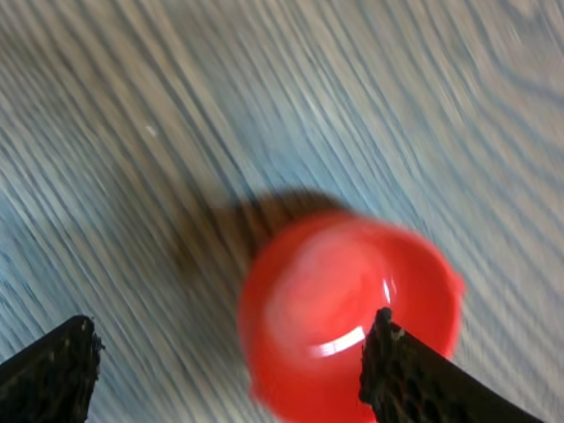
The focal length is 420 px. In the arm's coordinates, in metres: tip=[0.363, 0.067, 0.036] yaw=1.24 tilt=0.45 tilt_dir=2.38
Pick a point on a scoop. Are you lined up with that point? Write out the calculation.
Scoop: pixel (345, 265)
Going straight down, the gripper lands at: (208, 288)
Error right in the image ~ 0.042 m
Error up in the image ~ 0.009 m
Image right, in the arm's axes = (cos(yaw), sin(yaw)) = (cos(1.24), sin(1.24)) = (0.325, 0.946)
Image up, in the arm's axes = (-sin(yaw), cos(yaw)) = (-0.946, 0.325)
Move = error right * image right + error up * image up = 0.042 * (0.325, 0.946) + 0.009 * (-0.946, 0.325) = (0.005, 0.043) m
Goal = tip + move = (0.363, 0.067) + (0.005, 0.043) = (0.368, 0.110) m
Length of the move = sqrt(0.005**2 + 0.043**2) = 0.043 m
Lined up (within 0.02 m)? 0.043 >= 0.02, so no
